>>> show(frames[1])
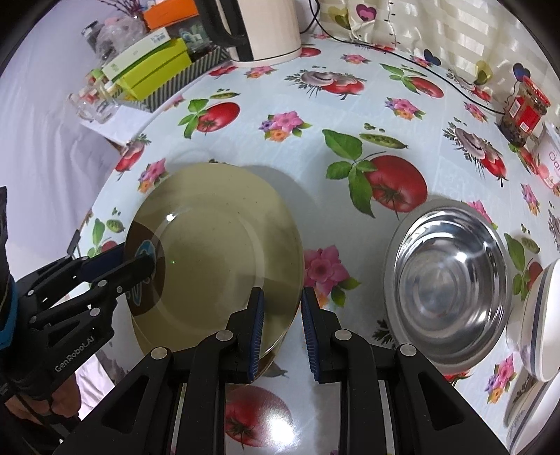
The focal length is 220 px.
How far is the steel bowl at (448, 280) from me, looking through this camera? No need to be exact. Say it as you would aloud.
Fourteen centimetres.
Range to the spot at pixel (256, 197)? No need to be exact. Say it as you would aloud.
Fifteen centimetres.
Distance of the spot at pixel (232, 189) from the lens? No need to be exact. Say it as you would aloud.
Fifteen centimetres.
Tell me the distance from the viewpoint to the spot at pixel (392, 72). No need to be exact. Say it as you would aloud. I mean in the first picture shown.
Twenty-five centimetres.
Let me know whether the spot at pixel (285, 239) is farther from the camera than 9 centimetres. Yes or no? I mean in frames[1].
Yes.
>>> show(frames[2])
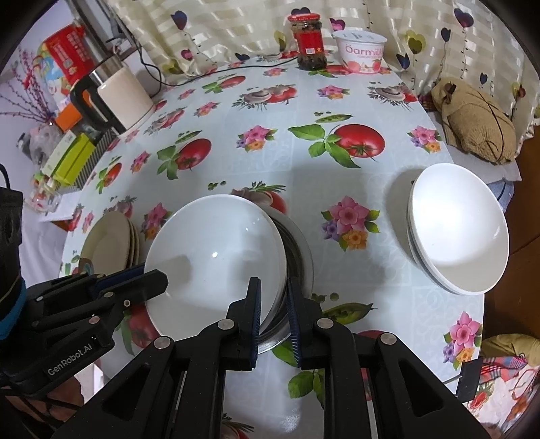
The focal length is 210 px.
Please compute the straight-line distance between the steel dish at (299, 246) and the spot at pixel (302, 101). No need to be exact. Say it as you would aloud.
Twenty-seven centimetres.
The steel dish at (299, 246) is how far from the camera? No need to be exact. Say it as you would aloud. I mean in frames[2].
Fifteen centimetres.
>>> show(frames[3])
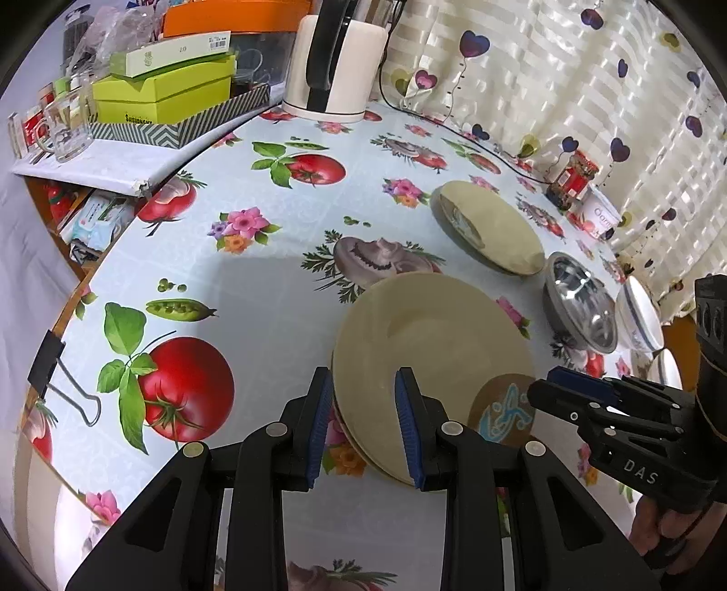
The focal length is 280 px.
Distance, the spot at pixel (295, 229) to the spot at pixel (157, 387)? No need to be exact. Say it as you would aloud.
Sixteen centimetres.
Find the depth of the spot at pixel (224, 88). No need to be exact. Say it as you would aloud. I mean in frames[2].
Thirty-eight centimetres.
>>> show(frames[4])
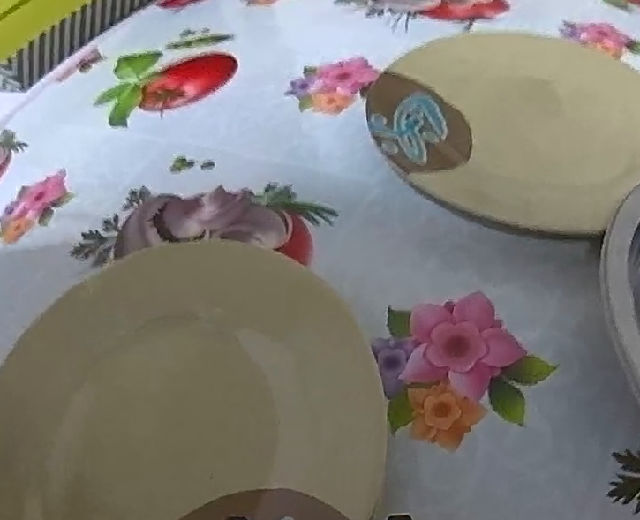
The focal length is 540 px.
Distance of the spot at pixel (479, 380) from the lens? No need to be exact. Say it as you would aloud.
Sixteen centimetres.
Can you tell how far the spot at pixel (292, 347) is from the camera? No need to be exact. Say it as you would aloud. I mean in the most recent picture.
Seventeen centimetres.
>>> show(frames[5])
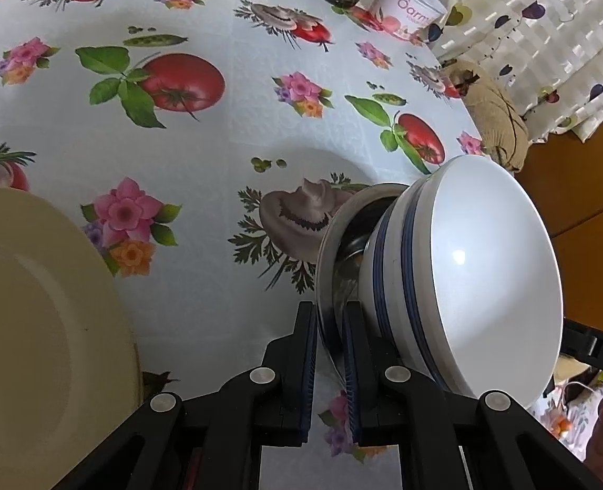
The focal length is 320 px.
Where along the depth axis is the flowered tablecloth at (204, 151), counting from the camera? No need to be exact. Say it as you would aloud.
Twenty centimetres.
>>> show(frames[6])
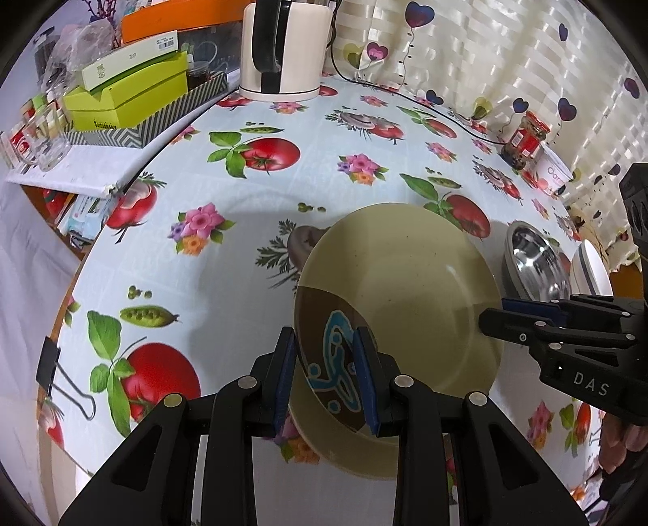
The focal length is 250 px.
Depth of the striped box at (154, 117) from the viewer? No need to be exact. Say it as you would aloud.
Twenty-three centimetres.
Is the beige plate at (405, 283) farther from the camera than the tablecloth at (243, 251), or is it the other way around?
The tablecloth.
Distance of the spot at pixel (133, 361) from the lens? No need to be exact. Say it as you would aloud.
Thirteen centimetres.
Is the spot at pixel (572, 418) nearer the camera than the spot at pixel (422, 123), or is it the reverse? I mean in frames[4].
The spot at pixel (572, 418).
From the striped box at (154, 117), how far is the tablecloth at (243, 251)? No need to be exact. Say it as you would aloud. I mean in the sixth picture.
Twenty-six centimetres.
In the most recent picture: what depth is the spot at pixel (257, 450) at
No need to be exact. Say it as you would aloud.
Twelve centimetres.
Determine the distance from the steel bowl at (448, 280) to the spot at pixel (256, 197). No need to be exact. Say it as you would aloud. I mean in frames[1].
Eighteen centimetres.
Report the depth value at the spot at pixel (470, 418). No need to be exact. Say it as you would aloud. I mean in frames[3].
Fifteen centimetres.
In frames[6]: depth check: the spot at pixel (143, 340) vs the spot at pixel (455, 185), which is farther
The spot at pixel (455, 185).
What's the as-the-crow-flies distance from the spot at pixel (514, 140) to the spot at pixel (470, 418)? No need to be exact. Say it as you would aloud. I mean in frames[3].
Sixty-four centimetres.
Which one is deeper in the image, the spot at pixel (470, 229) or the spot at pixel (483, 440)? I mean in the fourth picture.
The spot at pixel (470, 229).
